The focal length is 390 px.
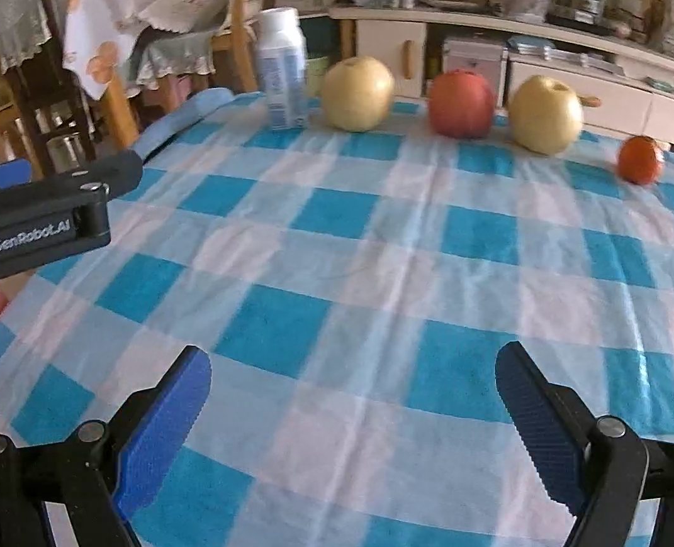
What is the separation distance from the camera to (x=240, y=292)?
0.794 feet

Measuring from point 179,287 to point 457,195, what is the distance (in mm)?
222

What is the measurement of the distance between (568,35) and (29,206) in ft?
4.686

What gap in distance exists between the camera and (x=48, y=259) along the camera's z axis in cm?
9.4

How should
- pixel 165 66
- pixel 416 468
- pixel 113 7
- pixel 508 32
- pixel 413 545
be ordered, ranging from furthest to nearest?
1. pixel 165 66
2. pixel 508 32
3. pixel 113 7
4. pixel 416 468
5. pixel 413 545

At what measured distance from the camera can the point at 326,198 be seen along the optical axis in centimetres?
30.6

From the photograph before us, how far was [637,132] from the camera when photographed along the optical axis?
1031mm

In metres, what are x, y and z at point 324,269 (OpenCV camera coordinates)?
(-0.008, -0.003, 0.251)

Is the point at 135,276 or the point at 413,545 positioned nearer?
the point at 413,545

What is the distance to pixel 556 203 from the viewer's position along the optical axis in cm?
28.1

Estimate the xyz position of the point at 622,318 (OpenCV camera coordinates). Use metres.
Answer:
(0.181, 0.033, 0.197)

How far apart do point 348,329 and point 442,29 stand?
129.3 cm

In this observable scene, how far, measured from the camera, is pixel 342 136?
0.384m

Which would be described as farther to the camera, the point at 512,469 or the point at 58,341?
the point at 58,341

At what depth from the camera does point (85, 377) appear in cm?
19.9

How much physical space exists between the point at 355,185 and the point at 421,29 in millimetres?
1108

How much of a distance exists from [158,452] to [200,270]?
0.636 ft

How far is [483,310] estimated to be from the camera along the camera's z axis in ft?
0.709

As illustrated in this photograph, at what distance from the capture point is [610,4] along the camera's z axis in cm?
92.3

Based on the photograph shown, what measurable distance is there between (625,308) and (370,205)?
0.202m

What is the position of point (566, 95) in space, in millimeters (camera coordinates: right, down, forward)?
(218, -167, 293)

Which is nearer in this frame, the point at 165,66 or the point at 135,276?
the point at 135,276

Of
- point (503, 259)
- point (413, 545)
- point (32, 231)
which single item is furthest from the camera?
point (503, 259)
